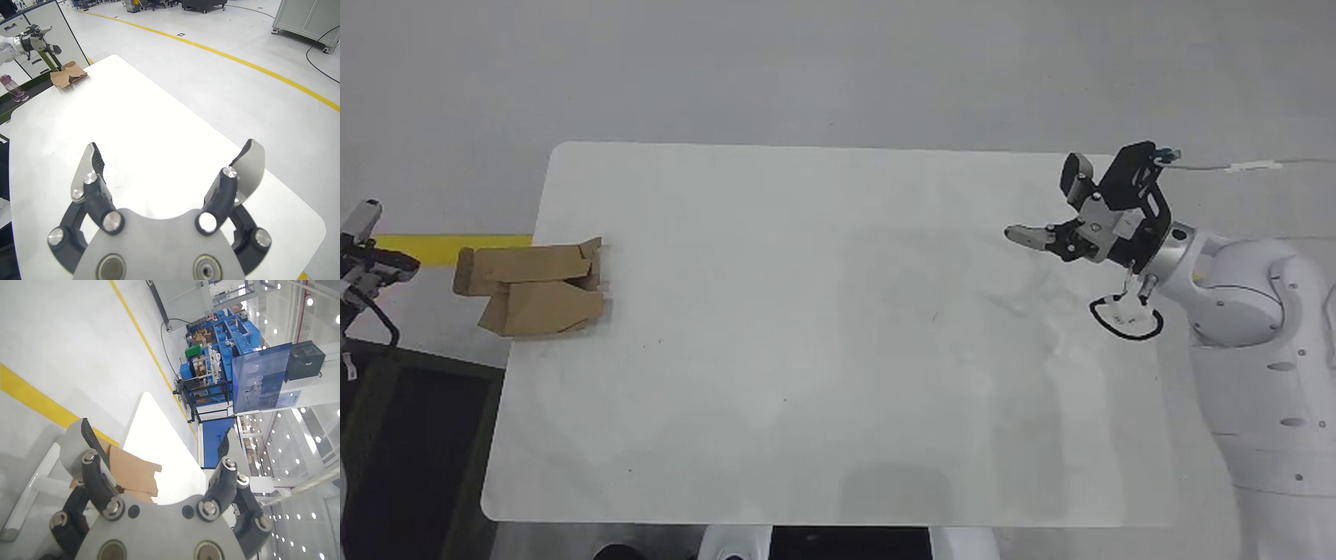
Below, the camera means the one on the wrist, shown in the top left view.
Q1. From the camera, how far is point [282, 88] (inches)? Roughly is fine.
A1. Approximately 50 inches

Q2. depth from camera for point [125, 162]
Measure in inches. Roughly is fine.
A2. Approximately 13 inches

Q3. Does point [48, 77] lie farther from the camera than point [140, 86]?
A3. Yep

Q4. Quick one: point [227, 41] or point [39, 111], which is farther out from the camera?
A4. Point [227, 41]

Q5. If you measured straight from point [282, 88] to point [272, 104] with a ruler, what would you get (inches)? Roughly is fine.
A5. Approximately 12 inches

Q6. What distance is point [272, 104] from the camera at (inches)? Roughly is fine.
A6. Approximately 46 inches

